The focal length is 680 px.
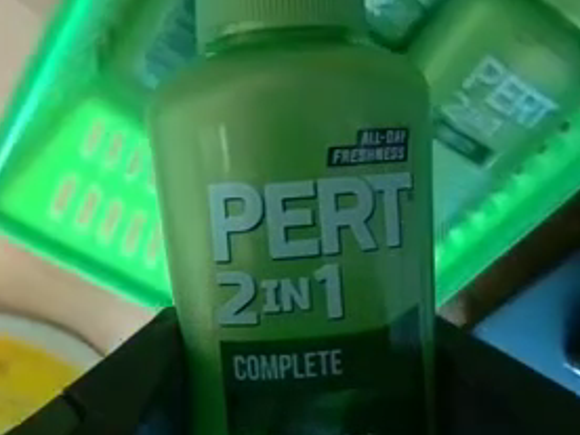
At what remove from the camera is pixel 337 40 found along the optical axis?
8.4cm

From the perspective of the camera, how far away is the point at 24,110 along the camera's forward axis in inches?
6.03

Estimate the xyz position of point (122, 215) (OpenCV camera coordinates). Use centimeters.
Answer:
(-4.6, -0.1, 18.6)

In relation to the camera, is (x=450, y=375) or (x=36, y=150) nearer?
(x=450, y=375)

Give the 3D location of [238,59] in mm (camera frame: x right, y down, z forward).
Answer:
(-6, -18, 80)

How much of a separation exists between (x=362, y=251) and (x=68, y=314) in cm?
21.5

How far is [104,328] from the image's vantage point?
10.69 inches

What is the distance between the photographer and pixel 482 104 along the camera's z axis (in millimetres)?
156

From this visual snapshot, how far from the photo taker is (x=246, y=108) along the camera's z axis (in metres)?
0.078

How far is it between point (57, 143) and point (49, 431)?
0.401 ft

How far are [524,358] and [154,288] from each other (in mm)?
141

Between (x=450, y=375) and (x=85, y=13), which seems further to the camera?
(x=85, y=13)

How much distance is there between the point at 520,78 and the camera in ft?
0.498

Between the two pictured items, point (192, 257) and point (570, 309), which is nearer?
point (192, 257)

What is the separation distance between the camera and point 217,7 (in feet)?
0.283

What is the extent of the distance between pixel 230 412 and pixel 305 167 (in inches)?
1.22

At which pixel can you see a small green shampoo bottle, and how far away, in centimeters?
(291, 253), 7.9 centimeters

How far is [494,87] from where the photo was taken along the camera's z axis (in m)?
0.154
